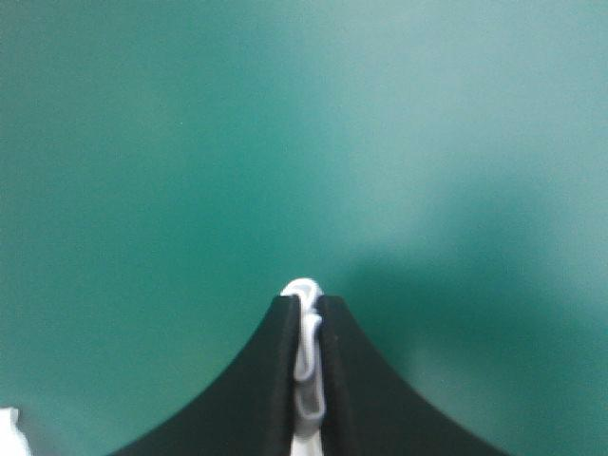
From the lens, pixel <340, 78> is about 17 cm away.
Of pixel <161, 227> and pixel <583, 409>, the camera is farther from pixel <161, 227>.
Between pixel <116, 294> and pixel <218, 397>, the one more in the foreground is pixel <218, 397>.
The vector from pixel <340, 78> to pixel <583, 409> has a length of 13 cm.
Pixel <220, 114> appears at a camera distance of 19 cm.
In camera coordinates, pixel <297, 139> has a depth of 18 cm.
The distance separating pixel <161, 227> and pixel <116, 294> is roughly 4 cm.
